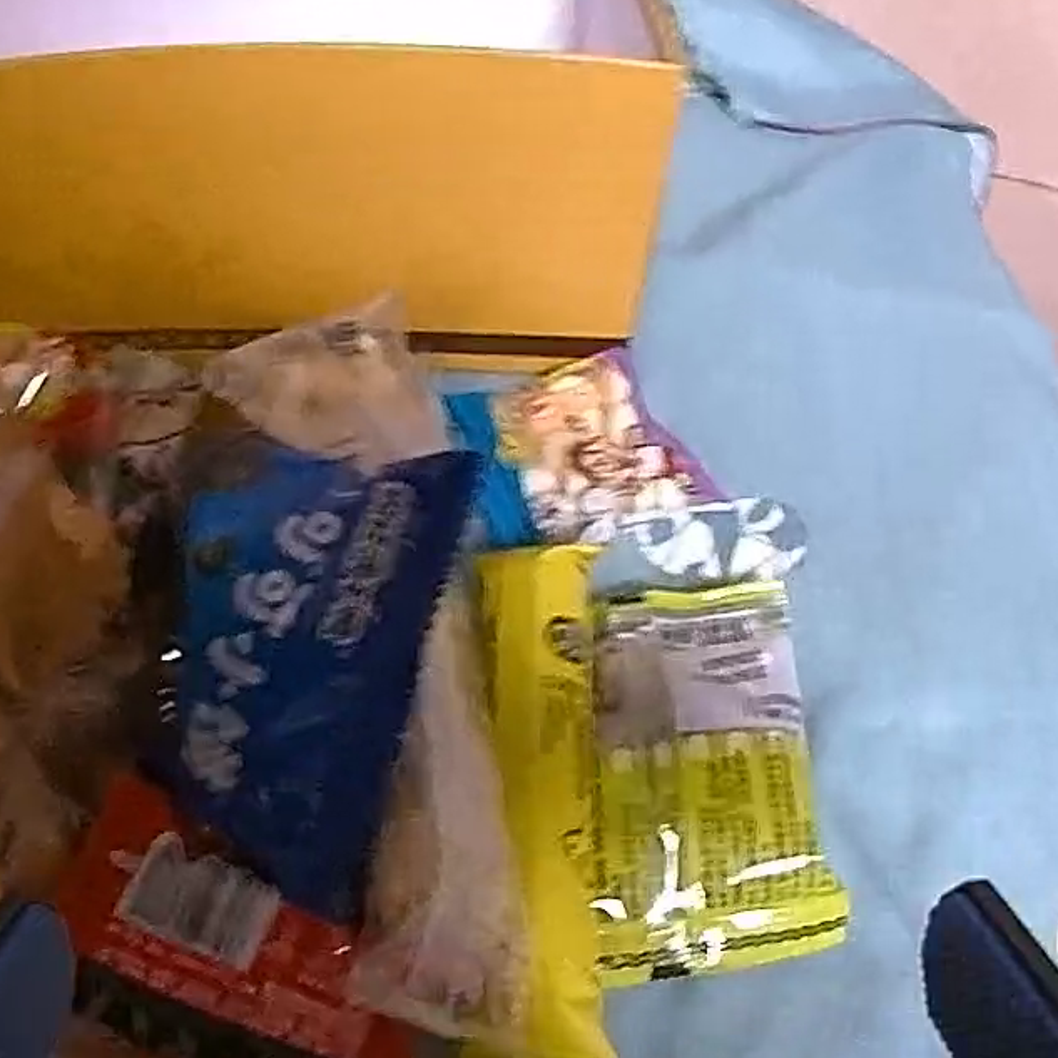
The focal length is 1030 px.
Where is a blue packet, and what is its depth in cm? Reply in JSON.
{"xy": [313, 562], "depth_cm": 19.8}
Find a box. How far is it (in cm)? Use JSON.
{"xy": [258, 94], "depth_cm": 24.9}
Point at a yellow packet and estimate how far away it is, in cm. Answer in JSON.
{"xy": [535, 592], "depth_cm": 24.8}
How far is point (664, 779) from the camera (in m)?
0.240
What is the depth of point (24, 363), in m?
0.294
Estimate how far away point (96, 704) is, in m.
0.210
